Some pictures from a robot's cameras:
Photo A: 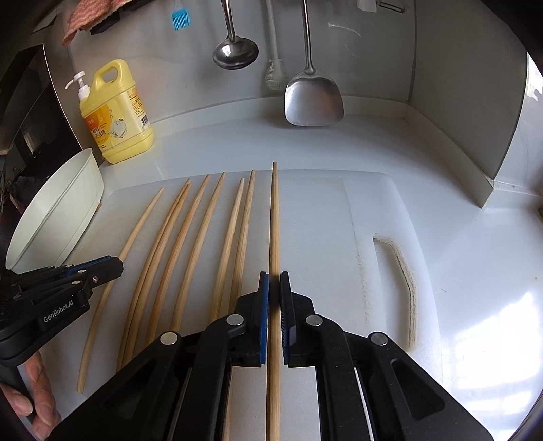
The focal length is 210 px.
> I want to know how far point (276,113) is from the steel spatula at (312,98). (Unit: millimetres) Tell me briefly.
Roughly 103 mm in a straight line.
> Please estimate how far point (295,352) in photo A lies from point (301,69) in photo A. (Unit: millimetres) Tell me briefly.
approx 407 mm
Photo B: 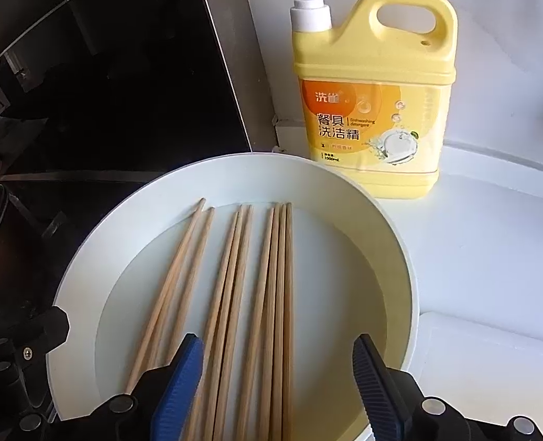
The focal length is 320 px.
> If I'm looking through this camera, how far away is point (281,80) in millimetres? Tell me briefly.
I'd estimate 365 mm.
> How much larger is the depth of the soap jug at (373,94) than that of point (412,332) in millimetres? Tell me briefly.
by 86 mm
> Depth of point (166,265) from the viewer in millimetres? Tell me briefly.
304 mm, roughly.
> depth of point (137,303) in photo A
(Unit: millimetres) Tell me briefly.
About 137 mm.
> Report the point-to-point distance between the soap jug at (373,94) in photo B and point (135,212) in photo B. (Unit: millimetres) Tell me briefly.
They're about 248 mm apart.
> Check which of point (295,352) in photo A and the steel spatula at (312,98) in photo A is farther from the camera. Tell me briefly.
The steel spatula at (312,98) in photo A.
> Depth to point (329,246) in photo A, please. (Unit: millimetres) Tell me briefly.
158 mm or so.
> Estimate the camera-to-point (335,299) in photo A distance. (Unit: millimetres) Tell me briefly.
132 mm, roughly.
